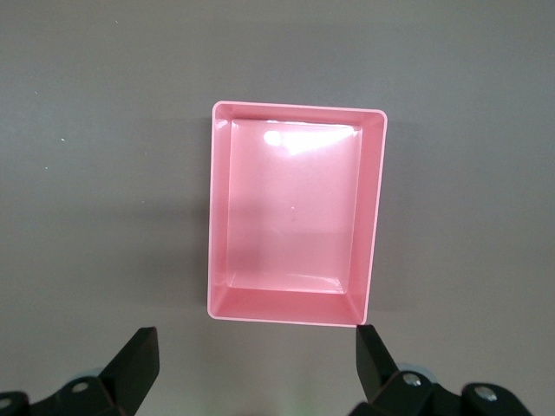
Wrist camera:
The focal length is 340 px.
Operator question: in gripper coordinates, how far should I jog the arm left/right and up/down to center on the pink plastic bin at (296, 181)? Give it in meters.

Move 0.043 m right and 0.059 m up.

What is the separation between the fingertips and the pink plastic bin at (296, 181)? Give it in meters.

Around 0.423 m to the pink plastic bin.

